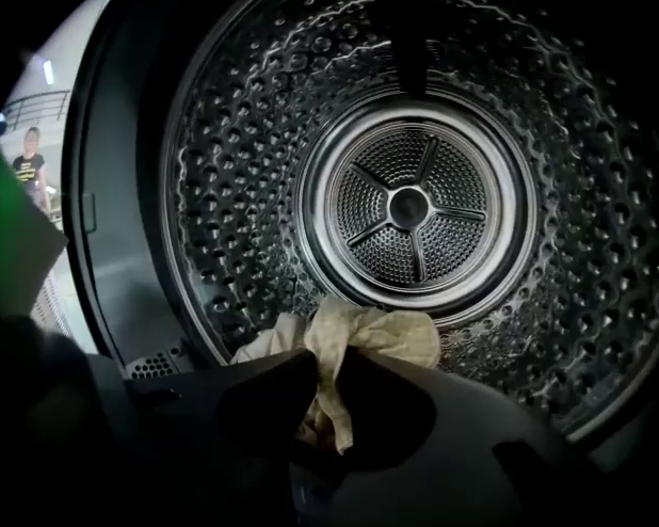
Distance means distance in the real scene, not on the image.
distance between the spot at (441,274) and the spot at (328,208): 12.4 in
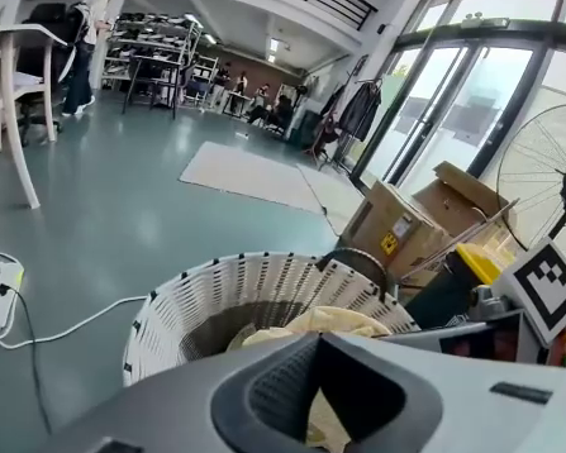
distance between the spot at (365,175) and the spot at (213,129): 88.2 in
